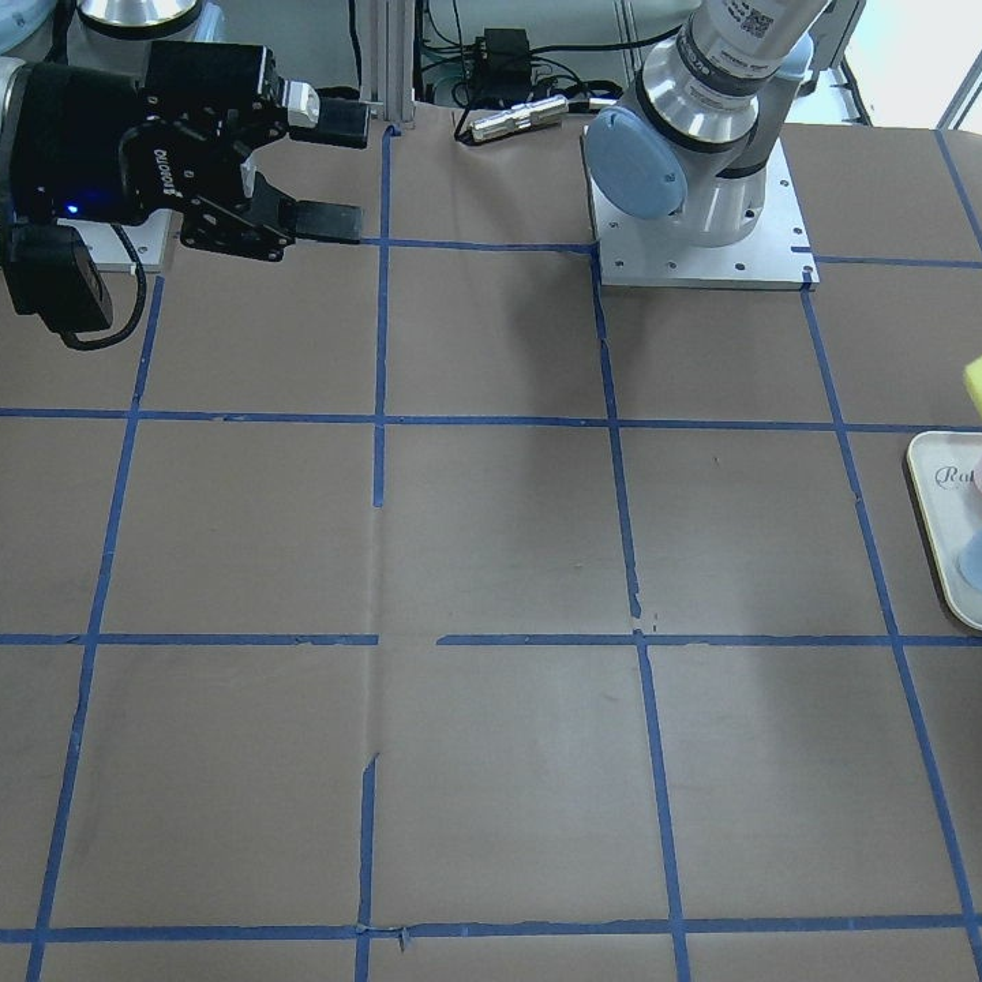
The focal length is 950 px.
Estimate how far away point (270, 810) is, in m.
0.774
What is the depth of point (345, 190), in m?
1.128
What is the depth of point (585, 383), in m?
1.003
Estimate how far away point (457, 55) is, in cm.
222.5
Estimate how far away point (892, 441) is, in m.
0.985
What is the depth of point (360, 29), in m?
1.103
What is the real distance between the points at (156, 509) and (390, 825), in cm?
37.1
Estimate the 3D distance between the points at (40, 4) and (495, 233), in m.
0.509
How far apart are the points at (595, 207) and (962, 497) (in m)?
0.508
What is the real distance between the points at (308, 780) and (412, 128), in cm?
80.2
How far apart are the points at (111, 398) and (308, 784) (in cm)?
44.5
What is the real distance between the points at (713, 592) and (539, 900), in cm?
32.3
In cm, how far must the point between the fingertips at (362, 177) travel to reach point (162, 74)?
11.4
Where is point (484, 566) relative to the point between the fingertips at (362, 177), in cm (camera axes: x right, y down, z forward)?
7.9, 23.5, 38.6
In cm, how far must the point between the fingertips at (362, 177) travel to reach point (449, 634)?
46.1
